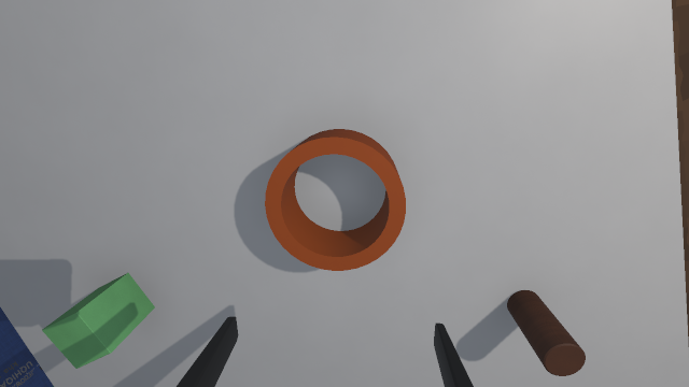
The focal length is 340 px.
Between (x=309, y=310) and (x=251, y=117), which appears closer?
(x=251, y=117)

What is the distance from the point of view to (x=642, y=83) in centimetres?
24.9

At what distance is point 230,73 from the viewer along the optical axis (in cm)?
26.5

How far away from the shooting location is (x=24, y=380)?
47.1 cm

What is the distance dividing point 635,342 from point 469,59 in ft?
0.97

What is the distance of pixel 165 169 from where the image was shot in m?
0.29

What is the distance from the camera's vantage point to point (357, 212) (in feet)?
0.96

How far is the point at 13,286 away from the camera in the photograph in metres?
0.34

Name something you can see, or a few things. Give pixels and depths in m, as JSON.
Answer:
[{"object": "cylinder", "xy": [546, 334], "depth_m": 0.251}, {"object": "block", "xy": [99, 321], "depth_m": 0.278}]

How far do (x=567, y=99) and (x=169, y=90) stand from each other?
304 millimetres

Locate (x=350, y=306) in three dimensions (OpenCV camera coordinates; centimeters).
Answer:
(0.5, 10.5, 31.9)

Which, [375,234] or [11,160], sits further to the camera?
[11,160]

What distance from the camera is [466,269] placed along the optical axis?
0.30 metres

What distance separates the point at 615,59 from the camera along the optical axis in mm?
246

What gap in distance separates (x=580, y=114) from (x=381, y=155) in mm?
159

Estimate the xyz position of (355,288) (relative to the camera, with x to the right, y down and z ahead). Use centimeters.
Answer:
(1.0, 8.7, 31.3)

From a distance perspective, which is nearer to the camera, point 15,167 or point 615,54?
point 615,54

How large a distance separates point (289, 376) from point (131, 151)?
0.850 ft
